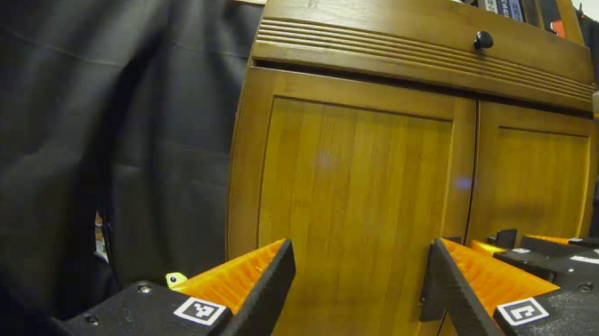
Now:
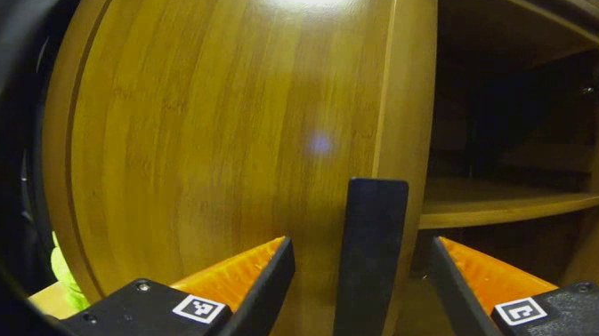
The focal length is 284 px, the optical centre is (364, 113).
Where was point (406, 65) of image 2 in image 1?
[456, 177]
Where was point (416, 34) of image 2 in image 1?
[462, 158]
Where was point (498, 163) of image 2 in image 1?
hidden
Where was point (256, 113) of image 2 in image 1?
[384, 209]
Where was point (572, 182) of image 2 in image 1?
hidden
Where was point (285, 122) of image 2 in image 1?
[398, 212]
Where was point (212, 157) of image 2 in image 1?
[361, 232]
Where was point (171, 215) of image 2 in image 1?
[334, 262]
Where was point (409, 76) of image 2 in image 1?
[458, 182]
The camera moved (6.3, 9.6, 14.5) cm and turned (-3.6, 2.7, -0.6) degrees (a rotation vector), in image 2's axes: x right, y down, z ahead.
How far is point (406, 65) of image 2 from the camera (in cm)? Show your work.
Match in image 1: (456, 177)
Lens distortion: too large to triangulate
Estimated depth ~ 16.4 cm
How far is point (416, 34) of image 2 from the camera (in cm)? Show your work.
Match in image 1: (462, 158)
Lens distortion: too large to triangulate
Estimated depth ~ 16.9 cm
